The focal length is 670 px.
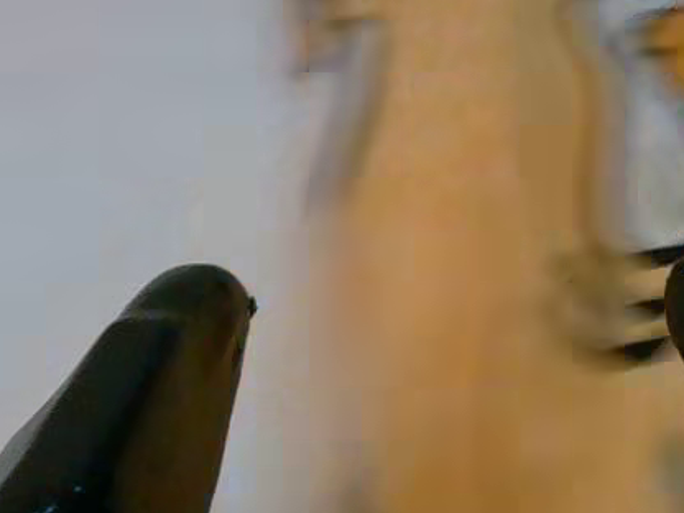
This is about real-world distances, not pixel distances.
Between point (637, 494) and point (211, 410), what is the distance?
0.106 m

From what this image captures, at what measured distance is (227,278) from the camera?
10.0 cm

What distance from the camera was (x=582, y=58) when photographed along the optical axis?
26.1 cm

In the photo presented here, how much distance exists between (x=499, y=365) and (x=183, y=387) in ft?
0.353

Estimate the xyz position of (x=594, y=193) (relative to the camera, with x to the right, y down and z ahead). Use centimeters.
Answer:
(8.0, -2.0, 20.5)

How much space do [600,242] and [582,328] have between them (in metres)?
0.033

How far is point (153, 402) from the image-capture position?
7.1 cm

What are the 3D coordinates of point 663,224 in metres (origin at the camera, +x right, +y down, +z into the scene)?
(0.098, -0.010, 0.195)

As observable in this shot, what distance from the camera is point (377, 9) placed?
11.00 inches

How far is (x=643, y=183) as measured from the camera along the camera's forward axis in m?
0.205

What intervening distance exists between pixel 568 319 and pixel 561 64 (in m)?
0.127

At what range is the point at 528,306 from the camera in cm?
18.0

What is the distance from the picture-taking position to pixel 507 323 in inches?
6.96

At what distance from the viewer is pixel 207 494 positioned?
0.281 ft

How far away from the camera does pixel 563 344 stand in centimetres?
17.0

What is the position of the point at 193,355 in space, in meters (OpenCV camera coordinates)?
(-0.018, 0.012, 0.082)
